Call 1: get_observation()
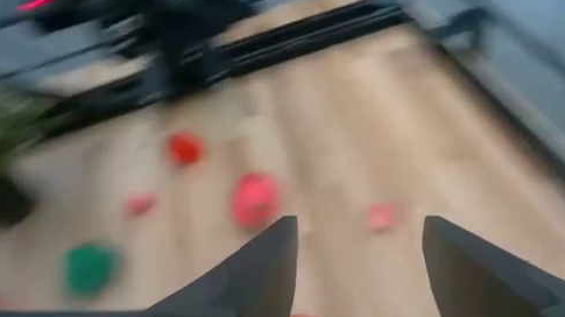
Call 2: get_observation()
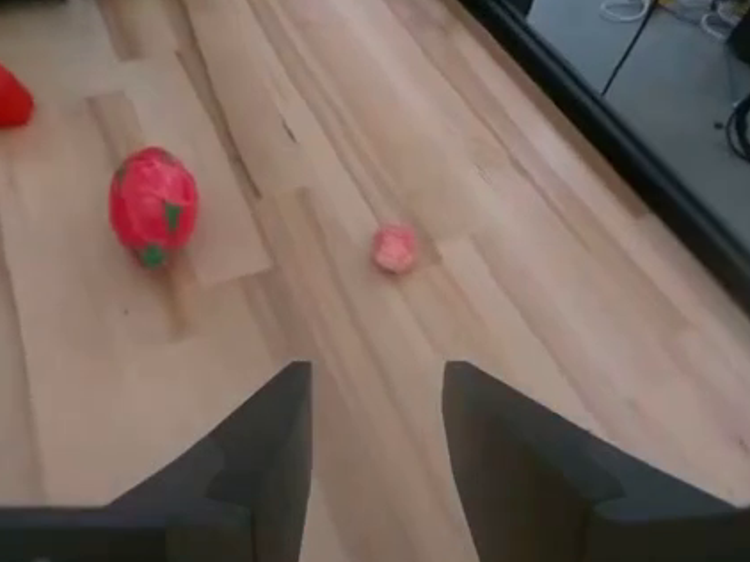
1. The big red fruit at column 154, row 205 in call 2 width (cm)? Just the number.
4.9
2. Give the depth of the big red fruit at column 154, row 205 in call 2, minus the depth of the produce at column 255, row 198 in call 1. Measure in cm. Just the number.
-9.2
